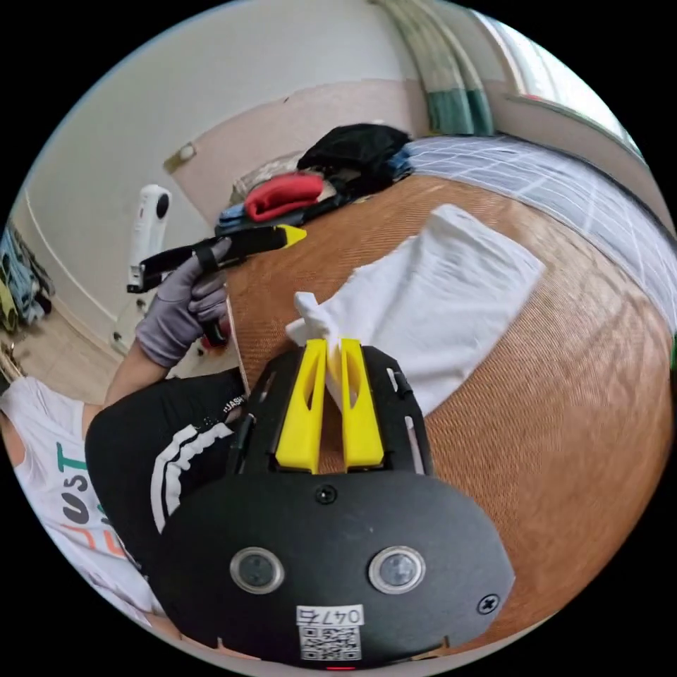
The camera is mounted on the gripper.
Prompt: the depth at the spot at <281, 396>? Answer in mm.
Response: 81 mm

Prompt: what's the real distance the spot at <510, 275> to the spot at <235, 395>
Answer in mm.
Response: 521 mm

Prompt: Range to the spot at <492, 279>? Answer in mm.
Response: 253 mm

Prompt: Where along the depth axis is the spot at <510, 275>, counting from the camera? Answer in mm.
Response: 243 mm

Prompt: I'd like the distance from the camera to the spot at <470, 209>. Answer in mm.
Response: 367 mm

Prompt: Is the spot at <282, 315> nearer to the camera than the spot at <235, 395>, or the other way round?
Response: The spot at <235, 395>

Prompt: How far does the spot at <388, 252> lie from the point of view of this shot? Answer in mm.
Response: 374 mm

